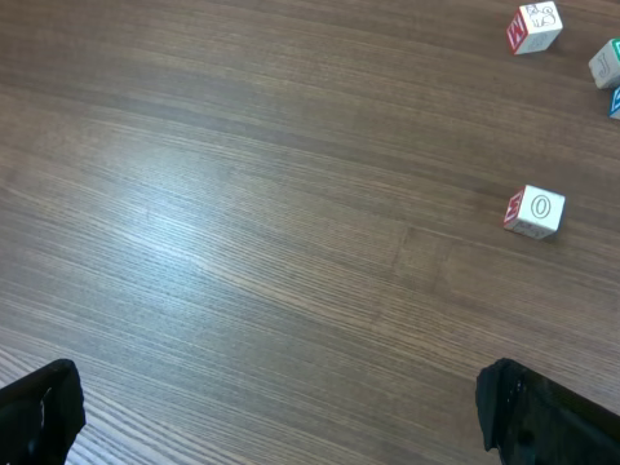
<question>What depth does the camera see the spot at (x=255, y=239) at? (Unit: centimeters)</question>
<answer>36.7 cm</answer>
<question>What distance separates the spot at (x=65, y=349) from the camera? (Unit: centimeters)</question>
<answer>34.1 cm</answer>
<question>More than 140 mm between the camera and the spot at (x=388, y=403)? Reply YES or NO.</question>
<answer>YES</answer>
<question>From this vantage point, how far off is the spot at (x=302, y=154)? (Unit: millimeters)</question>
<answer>390 mm</answer>
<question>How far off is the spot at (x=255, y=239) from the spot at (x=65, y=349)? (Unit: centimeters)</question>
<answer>18.5 cm</answer>
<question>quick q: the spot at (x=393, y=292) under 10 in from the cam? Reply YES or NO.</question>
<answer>NO</answer>
